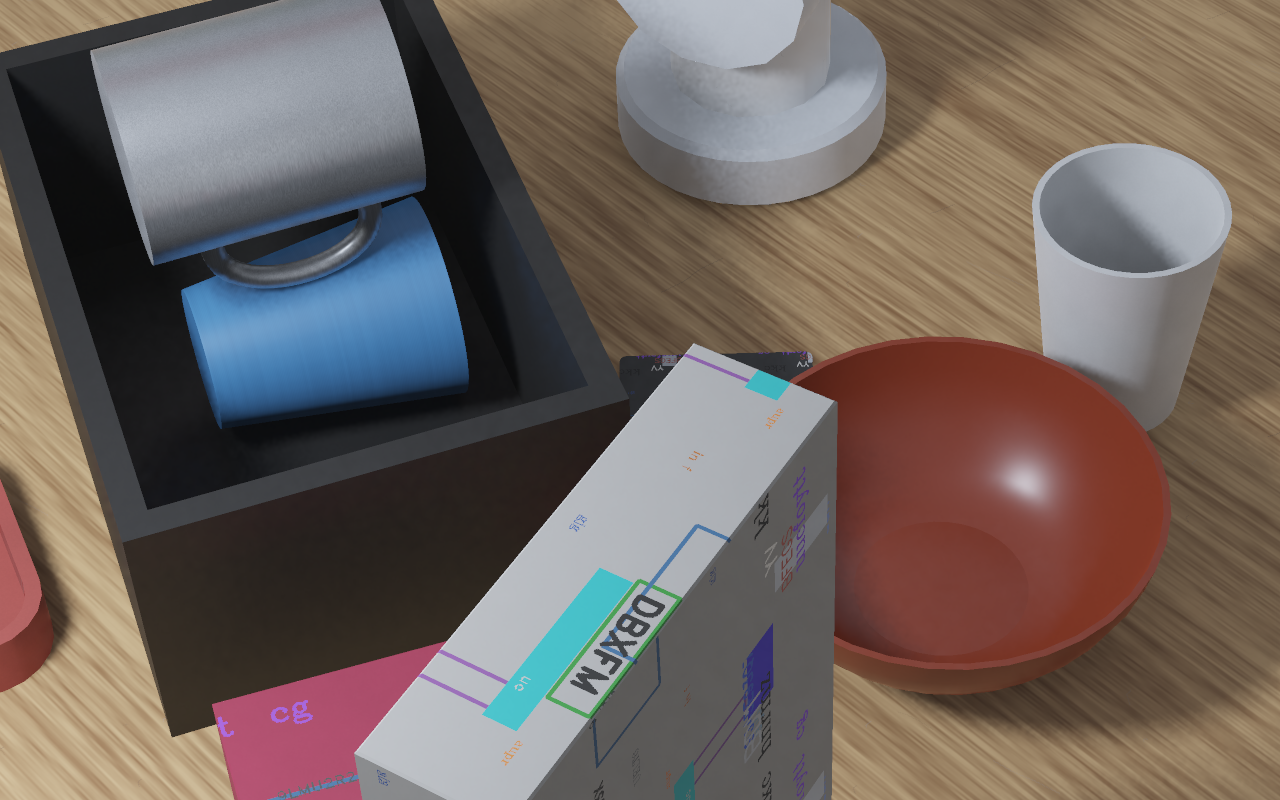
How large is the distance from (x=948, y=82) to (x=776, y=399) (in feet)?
1.869

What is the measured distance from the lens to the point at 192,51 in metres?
1.153

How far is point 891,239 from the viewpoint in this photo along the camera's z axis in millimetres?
1366

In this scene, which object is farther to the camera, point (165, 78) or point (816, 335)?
point (816, 335)

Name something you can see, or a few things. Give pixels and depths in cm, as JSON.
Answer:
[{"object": "bowl", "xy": [982, 513], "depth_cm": 124.1}, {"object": "mug", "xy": [262, 131], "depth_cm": 114.7}]

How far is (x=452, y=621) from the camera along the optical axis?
1.193 m

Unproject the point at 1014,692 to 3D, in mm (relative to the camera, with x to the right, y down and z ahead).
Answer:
(150, 117, 1182)

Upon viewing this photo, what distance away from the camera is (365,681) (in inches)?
43.37

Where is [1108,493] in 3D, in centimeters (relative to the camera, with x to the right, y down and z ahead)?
(19.2, 3.8, 121.1)

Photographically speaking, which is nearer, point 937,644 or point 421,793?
point 421,793

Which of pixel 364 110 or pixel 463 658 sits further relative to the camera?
pixel 364 110

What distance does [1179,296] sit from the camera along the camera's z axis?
1.205 metres

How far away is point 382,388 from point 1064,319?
28.9cm

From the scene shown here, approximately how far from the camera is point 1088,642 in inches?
44.47

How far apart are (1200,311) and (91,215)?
50.7 cm

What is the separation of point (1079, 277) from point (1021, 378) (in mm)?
55

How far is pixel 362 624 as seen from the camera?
117.5 cm

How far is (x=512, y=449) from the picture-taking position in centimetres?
113.4
